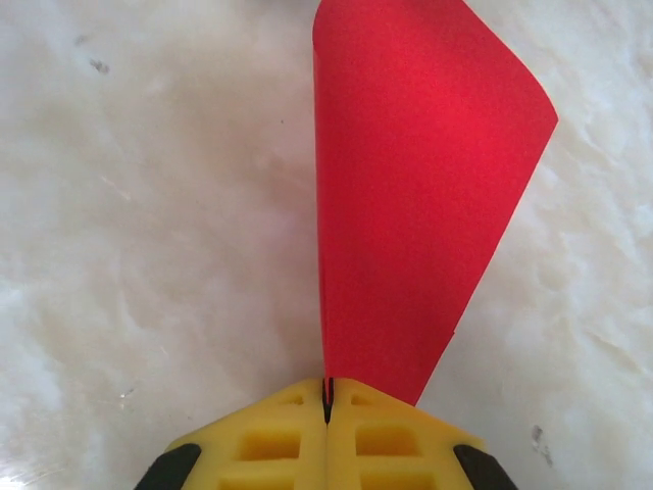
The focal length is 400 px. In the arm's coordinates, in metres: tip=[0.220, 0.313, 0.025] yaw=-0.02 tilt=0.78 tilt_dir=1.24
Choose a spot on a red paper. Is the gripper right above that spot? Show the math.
Red paper: pixel (408, 204)
Going straight down, the gripper lands at: (308, 395)
Offset right in the image ≈ 0.033 m
Offset up in the image ≈ 0.060 m
Image right, in the arm's axes = (cos(yaw), sin(yaw)) = (cos(-0.02), sin(-0.02)) = (1.000, -0.020)
Image up, in the arm's axes = (-sin(yaw), cos(yaw)) = (0.020, 1.000)
Move = offset right × image right + offset up × image up = 0.033 × (1.000, -0.020) + 0.060 × (0.020, 1.000) = (0.034, 0.059) m
Goal = tip + move = (0.220, 0.313) + (0.034, 0.059) = (0.254, 0.372) m
Length of the move = √(0.034² + 0.059²) = 0.068 m
Lined up (within 0.02 m)? 0.068 ≥ 0.02, so no
